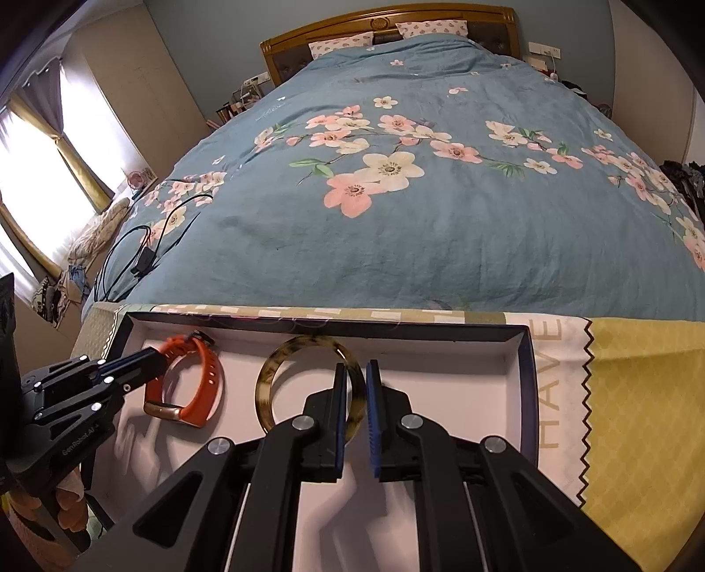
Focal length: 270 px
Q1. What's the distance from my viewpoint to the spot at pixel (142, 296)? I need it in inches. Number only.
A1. 15.3

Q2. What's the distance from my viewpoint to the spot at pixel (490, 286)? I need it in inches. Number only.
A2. 10.0

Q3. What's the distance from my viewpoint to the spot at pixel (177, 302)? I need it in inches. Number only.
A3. 13.7

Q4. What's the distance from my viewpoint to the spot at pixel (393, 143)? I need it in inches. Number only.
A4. 15.2

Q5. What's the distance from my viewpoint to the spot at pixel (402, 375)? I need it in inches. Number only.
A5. 5.2

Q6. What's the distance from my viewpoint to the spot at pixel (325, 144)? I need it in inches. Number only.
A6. 15.5

